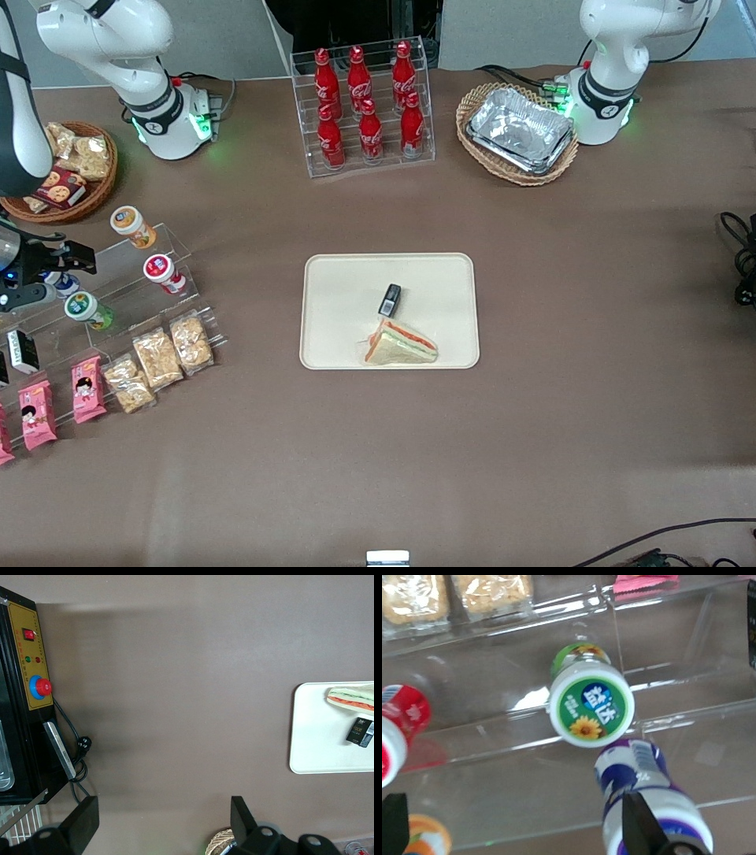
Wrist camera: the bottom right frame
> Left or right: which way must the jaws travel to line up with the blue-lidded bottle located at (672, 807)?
Right
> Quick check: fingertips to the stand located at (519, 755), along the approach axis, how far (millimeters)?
About 200 mm
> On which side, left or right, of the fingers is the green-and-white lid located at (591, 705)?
Right
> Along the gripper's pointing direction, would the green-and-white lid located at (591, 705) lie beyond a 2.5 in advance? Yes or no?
Yes
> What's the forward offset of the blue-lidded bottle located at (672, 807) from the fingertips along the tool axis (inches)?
About 1.0 in
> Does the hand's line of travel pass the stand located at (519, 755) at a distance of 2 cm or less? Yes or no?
No
